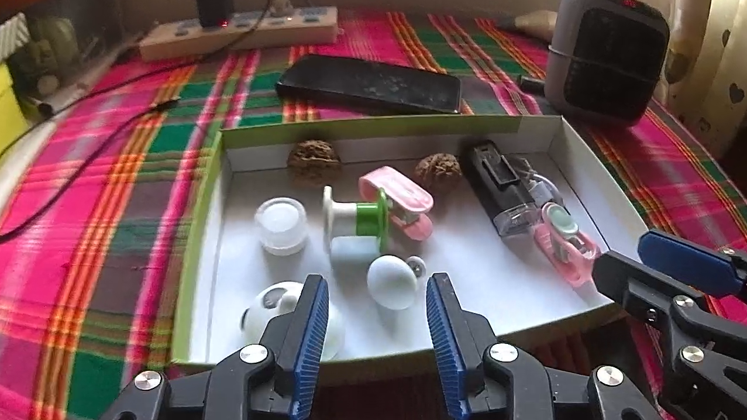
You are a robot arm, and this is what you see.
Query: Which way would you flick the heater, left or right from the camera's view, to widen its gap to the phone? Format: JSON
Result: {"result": "right"}
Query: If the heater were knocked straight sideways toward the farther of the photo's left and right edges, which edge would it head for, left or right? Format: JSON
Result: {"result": "left"}
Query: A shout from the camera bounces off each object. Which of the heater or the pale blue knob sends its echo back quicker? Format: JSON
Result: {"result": "the pale blue knob"}
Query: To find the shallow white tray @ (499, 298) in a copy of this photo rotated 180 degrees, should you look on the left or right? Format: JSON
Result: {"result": "left"}
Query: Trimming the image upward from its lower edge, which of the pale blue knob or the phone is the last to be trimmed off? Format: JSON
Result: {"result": "the phone"}
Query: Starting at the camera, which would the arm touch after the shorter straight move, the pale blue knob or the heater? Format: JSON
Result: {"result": "the pale blue knob"}
